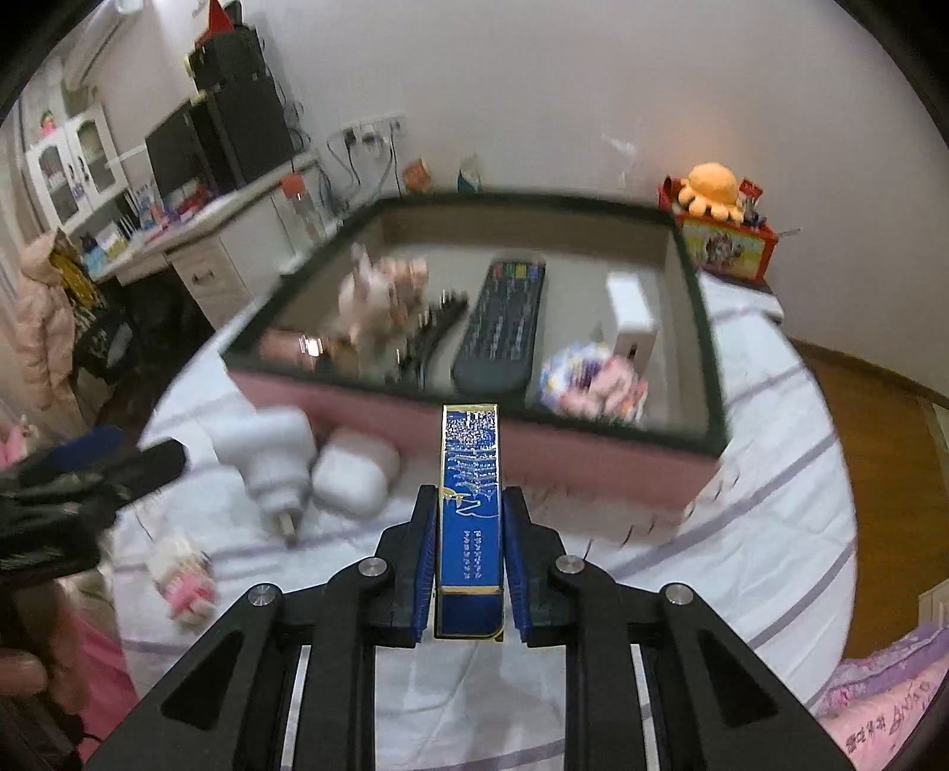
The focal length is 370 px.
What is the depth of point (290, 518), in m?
0.172
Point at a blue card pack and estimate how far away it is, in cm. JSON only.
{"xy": [469, 585], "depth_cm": 8.9}
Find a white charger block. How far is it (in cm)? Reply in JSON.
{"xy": [630, 327], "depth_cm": 18.1}
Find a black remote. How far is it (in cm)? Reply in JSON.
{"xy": [496, 354], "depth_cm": 20.9}
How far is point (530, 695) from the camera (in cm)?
11.7
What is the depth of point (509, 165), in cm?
93.4
